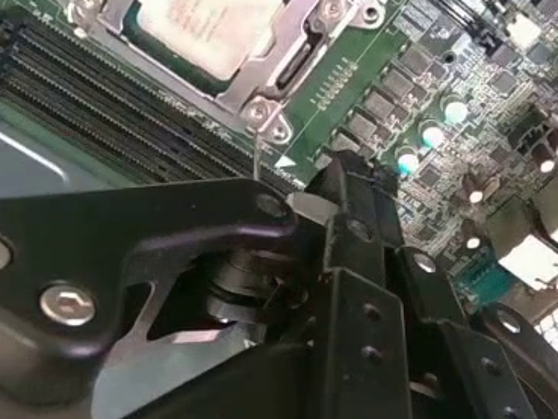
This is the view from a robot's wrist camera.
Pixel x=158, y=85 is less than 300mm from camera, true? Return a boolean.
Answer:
True
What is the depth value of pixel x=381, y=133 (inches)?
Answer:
Around 9.0in.
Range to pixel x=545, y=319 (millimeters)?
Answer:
Around 220mm.
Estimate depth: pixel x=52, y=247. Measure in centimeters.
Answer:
Its depth is about 7.8cm.
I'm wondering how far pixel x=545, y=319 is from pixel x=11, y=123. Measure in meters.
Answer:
I get 0.221m.
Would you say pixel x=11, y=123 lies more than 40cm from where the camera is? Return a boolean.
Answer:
False
